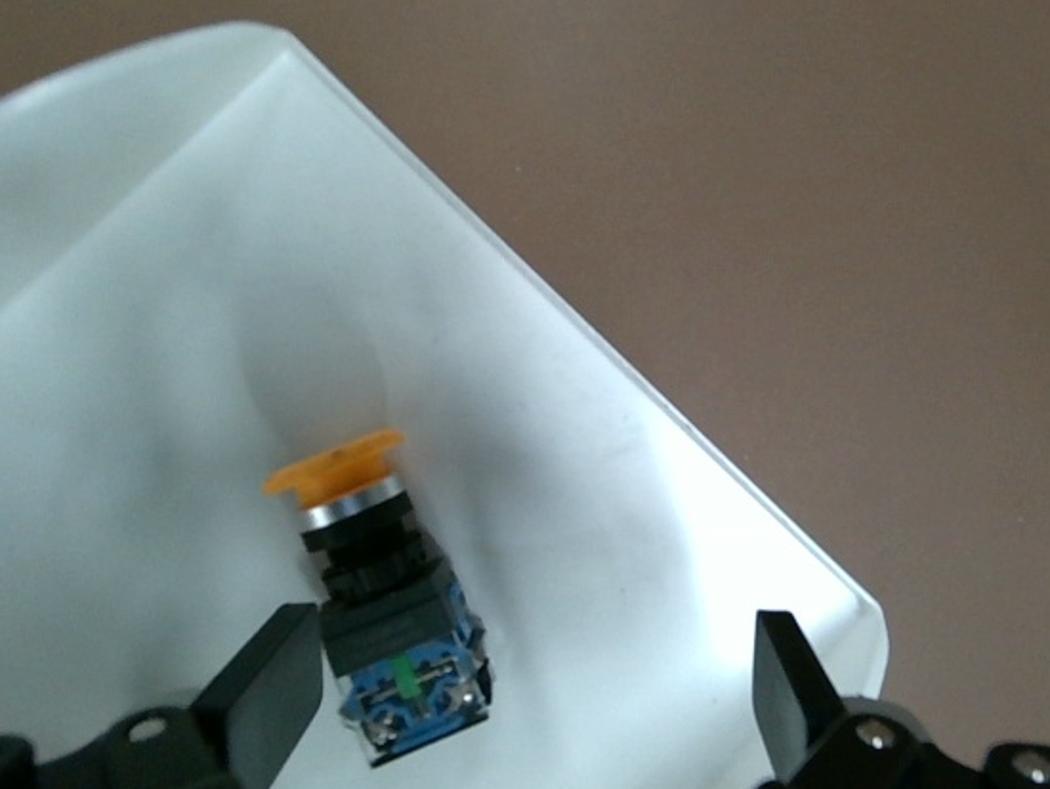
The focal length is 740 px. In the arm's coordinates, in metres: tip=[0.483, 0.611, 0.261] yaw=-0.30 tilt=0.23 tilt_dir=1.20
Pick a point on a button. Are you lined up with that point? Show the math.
Button: at (369, 604)
Going straight down, the gripper lands at: (552, 579)
Offset right in the image ≈ -0.047 m
Offset up in the image ≈ -0.001 m
Image right, in the arm's axes = (cos(yaw), sin(yaw)) = (cos(-0.30), sin(-0.30)) = (0.955, -0.296)
Image up, in the arm's axes = (-sin(yaw), cos(yaw)) = (0.296, 0.955)
Move = offset right × image right + offset up × image up = -0.047 × (0.955, -0.296) + (-0.001) × (0.296, 0.955) = (-0.045, 0.013) m
New position = tip + move = (0.483, 0.611) + (-0.045, 0.013) = (0.438, 0.624) m
Length of the move = √((-0.045)² + 0.013²) = 0.047 m
Lined up (within 0.02 m)? 0.047 ≥ 0.02, so no
